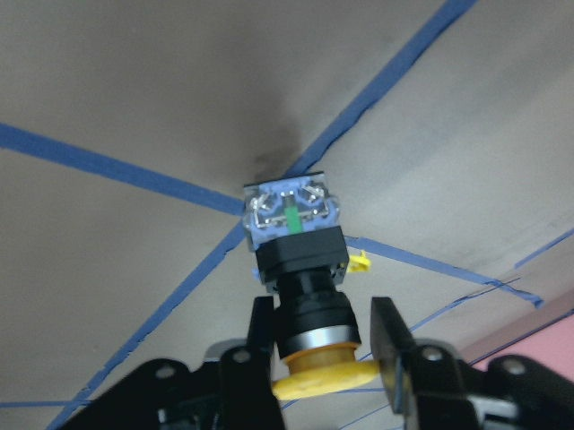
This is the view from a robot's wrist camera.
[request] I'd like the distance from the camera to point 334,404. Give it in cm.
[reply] 55.4
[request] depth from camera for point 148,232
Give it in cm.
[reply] 18.9
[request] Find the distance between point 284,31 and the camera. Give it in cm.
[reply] 13.2
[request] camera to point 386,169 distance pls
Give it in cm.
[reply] 20.0
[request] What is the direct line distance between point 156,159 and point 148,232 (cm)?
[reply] 4.4
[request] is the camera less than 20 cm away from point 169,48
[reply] Yes.
